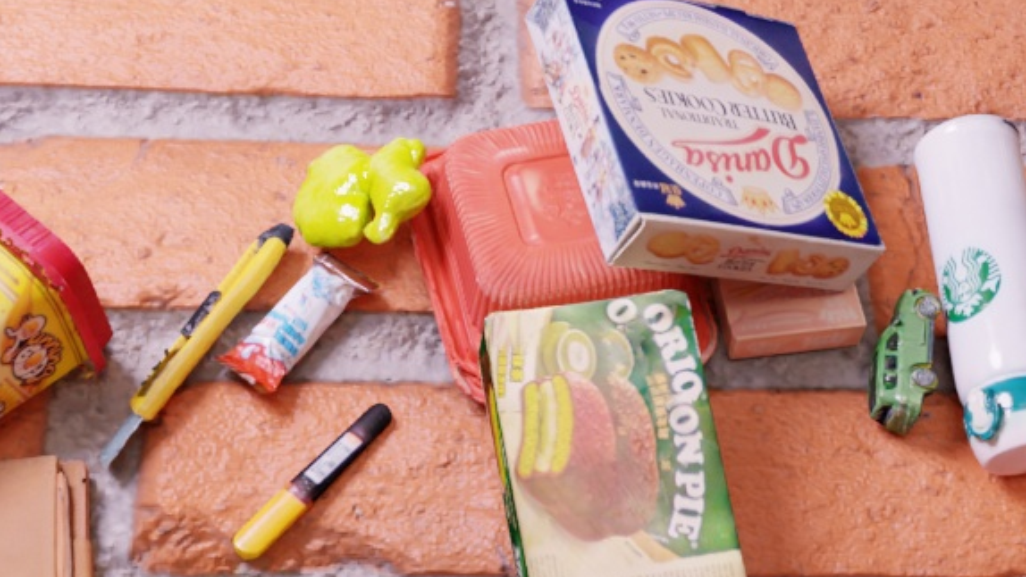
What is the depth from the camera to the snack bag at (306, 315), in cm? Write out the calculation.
Edges: (350, 268), (243, 380)
True span across the line of sight ≈ 9.0 cm
Span in the image = √((350 - 243)² + (380 - 268)²) = 155 px
Focal length ≈ 1640 px
Depth = focal length × true span / span in the image = 1640 × 9.0 / 155 = 95.2 cm
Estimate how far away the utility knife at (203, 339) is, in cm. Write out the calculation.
Edges: (290, 224), (101, 458)
True span across the line of sight ≈ 17.3 cm
Span in the image = √((290 - 101)² + (458 - 224)²) = 301 px
Depth = focal length × true span / span in the image = 1640 × 17.3 / 301 = 94.3 cm
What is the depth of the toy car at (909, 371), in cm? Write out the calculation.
Edges: (914, 288), (897, 435)
True span across the line of sight ≈ 8.8 cm
Span in the image = √((914 - 897)² + (435 - 288)²) = 148 px
Depth = focal length × true span / span in the image = 1640 × 8.8 / 148 = 97.5 cm
